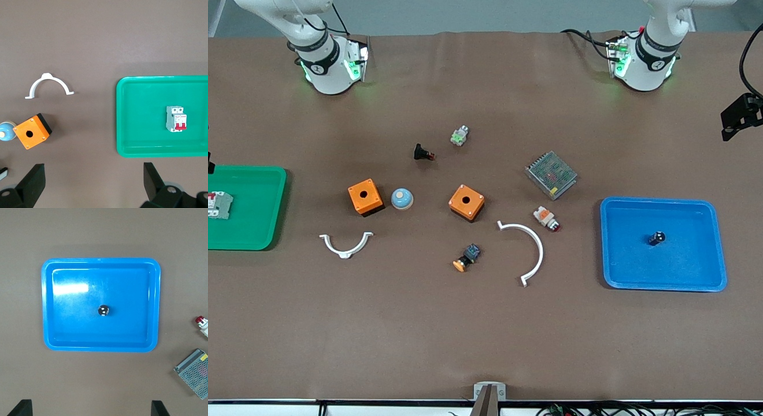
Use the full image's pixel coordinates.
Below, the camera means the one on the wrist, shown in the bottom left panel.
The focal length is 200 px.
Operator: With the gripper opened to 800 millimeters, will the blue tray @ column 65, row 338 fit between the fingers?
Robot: Yes.
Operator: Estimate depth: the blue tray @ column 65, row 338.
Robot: Roughly 622 millimeters.
